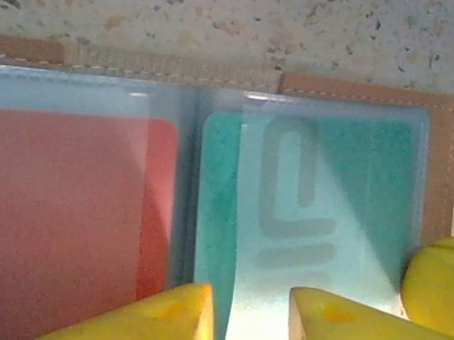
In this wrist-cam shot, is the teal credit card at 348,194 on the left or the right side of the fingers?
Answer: Right.
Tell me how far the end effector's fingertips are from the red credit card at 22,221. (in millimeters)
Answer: 43 millimeters.
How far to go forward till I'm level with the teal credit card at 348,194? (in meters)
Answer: 0.027 meters.
